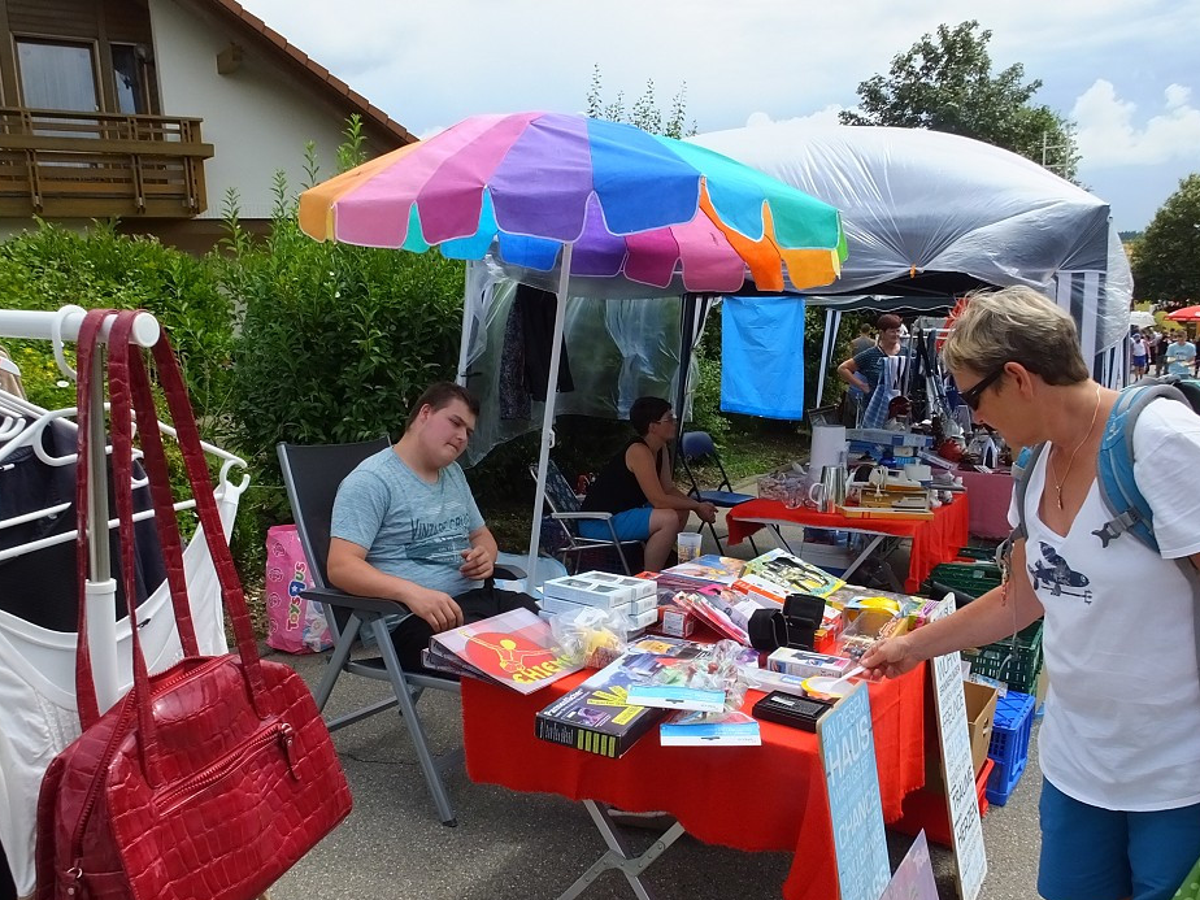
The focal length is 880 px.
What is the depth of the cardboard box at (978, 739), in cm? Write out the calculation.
Endpoints: (931, 680), (924, 787)
Real span ≈ 36.6 cm
Apparent span = √((931 - 924)² + (787 - 680)²) = 107 px
Distance = focal length × real span / apparent span = 880 × 36.6 / 107 = 301.0 cm
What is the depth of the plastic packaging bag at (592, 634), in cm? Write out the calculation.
Endpoints: (552, 637), (627, 637)
Real span ≈ 19.6 cm
Apparent span = 627 - 552 = 75 px
Distance = focal length × real span / apparent span = 880 × 19.6 / 75 = 230.0 cm
